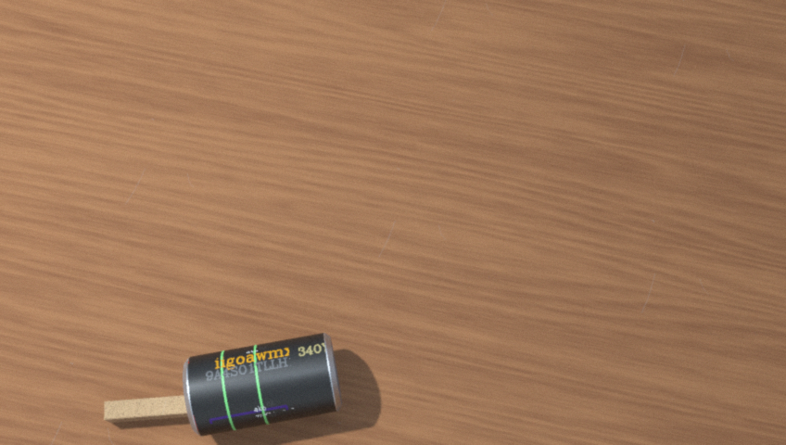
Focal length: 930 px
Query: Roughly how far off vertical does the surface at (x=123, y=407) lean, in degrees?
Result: 90°.
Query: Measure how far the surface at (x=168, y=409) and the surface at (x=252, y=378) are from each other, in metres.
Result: 0.090 metres.
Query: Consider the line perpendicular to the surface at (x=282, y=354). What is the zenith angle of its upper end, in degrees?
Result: 29°.
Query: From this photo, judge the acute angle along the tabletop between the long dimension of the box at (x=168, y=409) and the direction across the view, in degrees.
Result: 4°.
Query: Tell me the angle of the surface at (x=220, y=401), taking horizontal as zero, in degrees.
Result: 24°.
